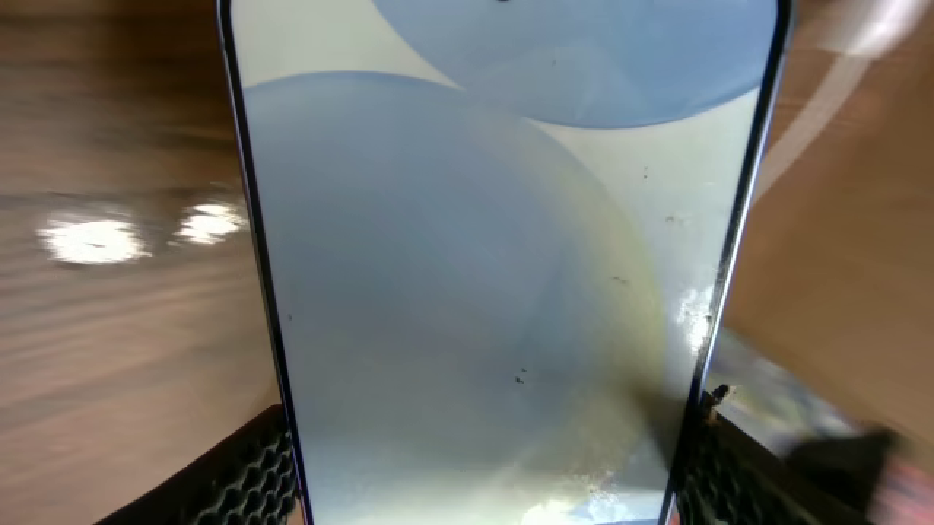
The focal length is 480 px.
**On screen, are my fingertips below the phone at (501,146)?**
yes

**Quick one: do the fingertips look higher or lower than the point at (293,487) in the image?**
higher

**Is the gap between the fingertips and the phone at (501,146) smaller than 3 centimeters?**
no

